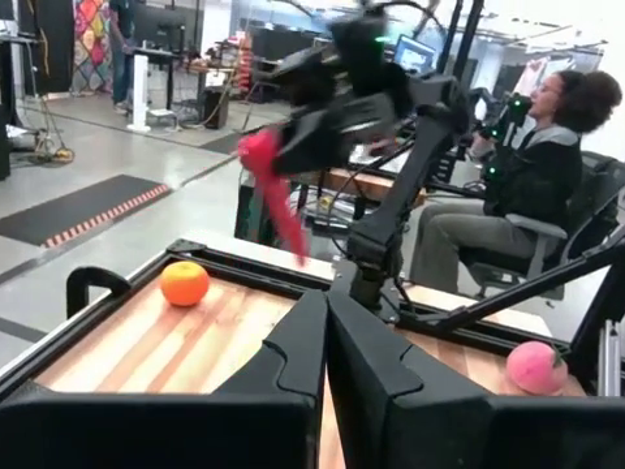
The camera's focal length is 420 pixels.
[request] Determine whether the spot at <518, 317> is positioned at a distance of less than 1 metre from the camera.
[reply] Yes.
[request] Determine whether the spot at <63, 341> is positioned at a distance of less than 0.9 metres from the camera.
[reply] Yes.
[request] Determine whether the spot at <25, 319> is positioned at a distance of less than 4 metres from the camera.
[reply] Yes.
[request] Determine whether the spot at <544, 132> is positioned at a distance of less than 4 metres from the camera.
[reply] Yes.
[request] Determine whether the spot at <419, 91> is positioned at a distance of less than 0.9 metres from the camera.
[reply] Yes.
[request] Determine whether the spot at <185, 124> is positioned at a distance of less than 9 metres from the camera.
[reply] Yes.
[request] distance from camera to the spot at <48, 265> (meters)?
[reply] 2.14
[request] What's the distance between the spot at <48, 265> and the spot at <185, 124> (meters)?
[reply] 3.70
